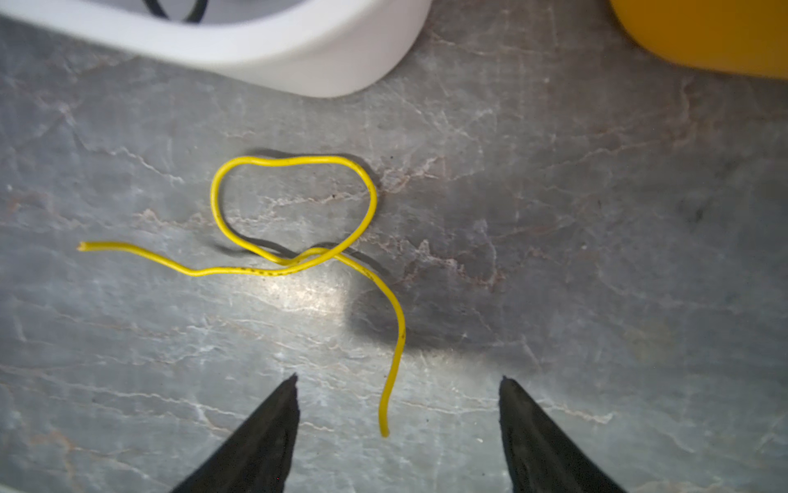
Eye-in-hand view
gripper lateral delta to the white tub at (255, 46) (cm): left by 2.4
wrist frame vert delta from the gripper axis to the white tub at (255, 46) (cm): up by 9.4
